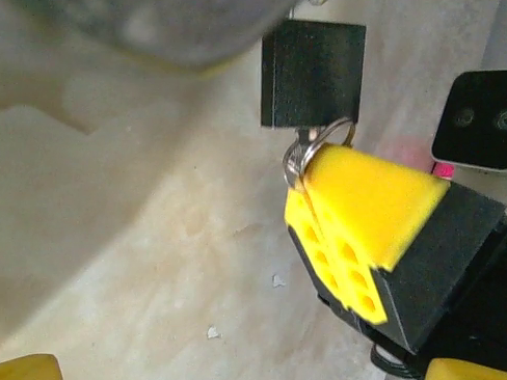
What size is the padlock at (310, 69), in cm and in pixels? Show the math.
Real size ≈ 2.8 cm
Endpoints: (306, 128), (315, 20)
Size in pixels = √((315 − 306)² + (128 − 20)²) = 108 px
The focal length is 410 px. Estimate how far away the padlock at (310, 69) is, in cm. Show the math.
Depth = focal length × real size / size in pixels = 410 × 2.8 / 108 = 10.6 cm
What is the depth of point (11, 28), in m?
0.08
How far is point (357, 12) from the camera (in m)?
0.21
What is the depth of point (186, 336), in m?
0.16
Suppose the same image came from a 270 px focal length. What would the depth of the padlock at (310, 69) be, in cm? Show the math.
Depth = focal length × real size / size in pixels = 270 × 2.8 / 108 = 7.0 cm
